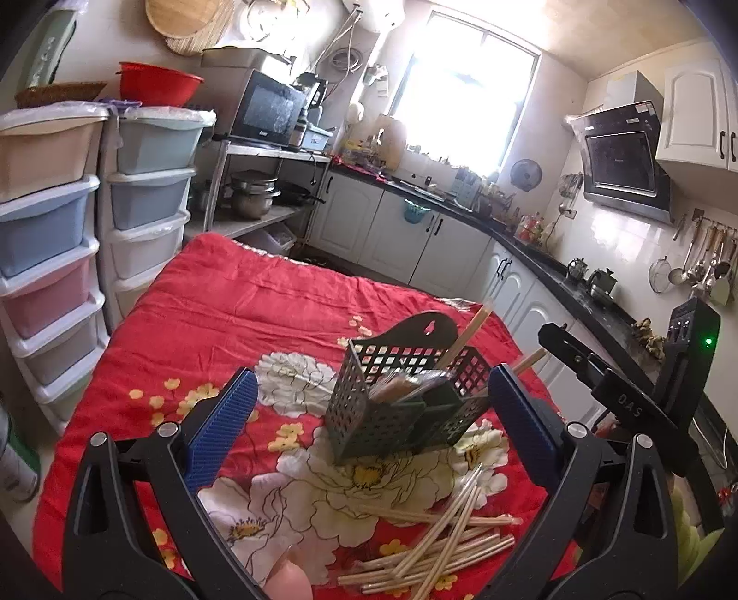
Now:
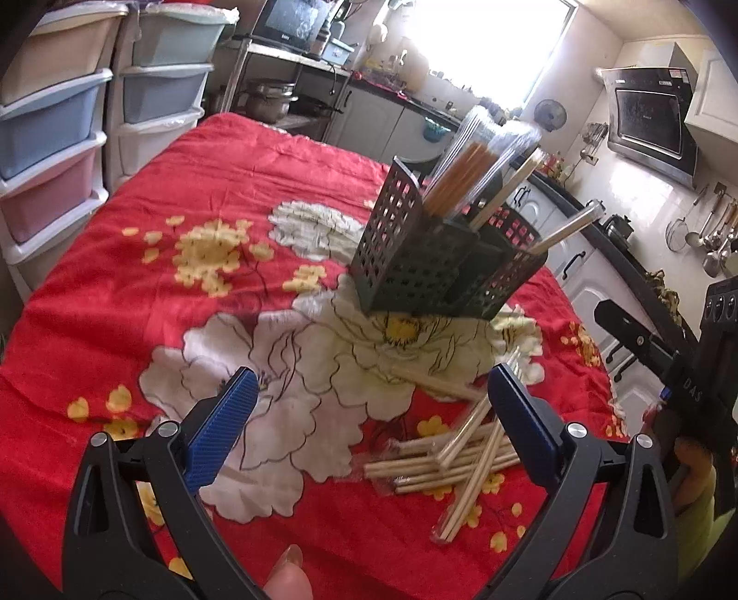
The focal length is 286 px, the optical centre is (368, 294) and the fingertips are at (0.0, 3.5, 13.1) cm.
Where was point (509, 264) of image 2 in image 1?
[463, 409]
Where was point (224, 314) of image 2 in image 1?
[226, 477]
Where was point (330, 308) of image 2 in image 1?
[307, 467]
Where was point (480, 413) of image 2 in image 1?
[434, 534]
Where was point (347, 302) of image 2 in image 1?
[320, 459]
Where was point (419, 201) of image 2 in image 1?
[368, 397]
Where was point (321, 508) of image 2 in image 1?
out of view
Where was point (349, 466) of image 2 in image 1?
[326, 578]
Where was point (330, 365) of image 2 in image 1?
[309, 510]
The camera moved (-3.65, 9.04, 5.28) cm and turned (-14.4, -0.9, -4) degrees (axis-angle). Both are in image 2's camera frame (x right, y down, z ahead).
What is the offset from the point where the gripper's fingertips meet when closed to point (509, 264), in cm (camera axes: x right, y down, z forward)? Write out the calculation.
In image 1: (463, 409)
Lens distortion: too large to triangulate
Depth ≈ 25.6 cm
Right of the camera ≈ 14.0 cm
Down from the camera ≈ -3.0 cm
Offset = (right, down, depth) - fingertips = (14.0, -3.0, 25.6) - (0.0, 3.5, 13.1) = (14.0, -6.5, 12.5) cm
Between the fingers? no
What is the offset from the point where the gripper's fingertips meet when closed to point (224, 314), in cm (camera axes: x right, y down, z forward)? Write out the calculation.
In image 1: (226, 477)
Lens distortion: too large to triangulate
Depth ≈ 18.0 cm
Right of the camera ≈ -10.0 cm
Down from the camera ≈ 1.4 cm
Offset = (right, down, depth) - fingertips = (-10.0, 1.4, 18.0) - (0.0, 3.5, 13.1) = (-10.0, -2.1, 4.9) cm
Between the fingers? no
